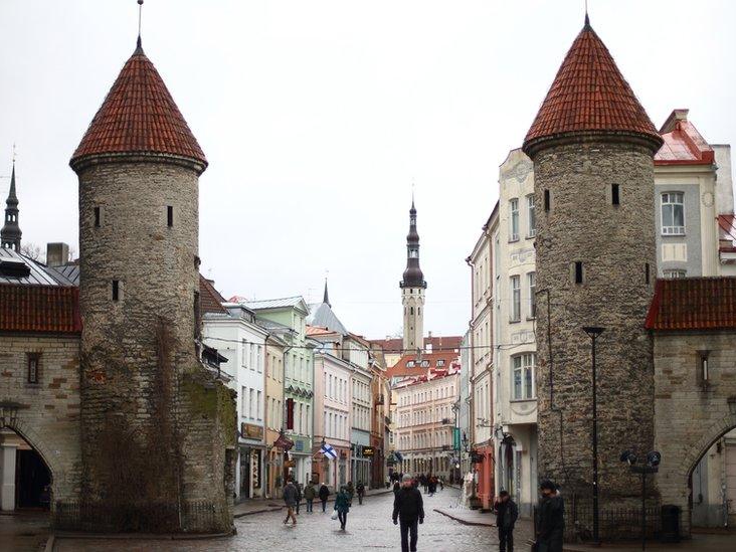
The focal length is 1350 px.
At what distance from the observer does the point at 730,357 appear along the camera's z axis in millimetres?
35094

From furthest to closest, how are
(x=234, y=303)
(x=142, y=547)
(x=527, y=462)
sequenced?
1. (x=234, y=303)
2. (x=527, y=462)
3. (x=142, y=547)

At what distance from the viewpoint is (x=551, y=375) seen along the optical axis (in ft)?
117

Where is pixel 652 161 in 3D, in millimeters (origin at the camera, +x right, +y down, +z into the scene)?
(7716, -3114, 36730)

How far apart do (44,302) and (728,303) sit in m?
18.8

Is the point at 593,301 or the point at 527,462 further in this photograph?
the point at 527,462

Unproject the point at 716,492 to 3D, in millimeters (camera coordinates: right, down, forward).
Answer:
(11820, 7334, 45859)

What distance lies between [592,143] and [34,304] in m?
16.1

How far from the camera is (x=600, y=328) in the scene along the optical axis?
33587 millimetres

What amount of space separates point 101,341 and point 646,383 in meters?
14.9

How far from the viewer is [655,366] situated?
3529cm

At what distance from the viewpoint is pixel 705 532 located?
133 feet

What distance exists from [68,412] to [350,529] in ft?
32.4

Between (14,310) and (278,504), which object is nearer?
(14,310)

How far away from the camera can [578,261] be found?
3546 centimetres

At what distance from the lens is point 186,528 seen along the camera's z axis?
3666 centimetres

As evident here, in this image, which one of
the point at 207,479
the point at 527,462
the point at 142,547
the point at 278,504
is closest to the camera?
the point at 142,547

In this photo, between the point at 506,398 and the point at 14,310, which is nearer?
the point at 14,310

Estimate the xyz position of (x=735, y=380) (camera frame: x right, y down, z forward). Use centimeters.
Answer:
(950, 270, 3494)

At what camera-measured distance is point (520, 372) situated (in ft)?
164

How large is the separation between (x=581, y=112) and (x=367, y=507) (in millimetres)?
35637

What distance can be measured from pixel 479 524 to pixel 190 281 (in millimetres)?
13079

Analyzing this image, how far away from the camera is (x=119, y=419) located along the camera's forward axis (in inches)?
1463
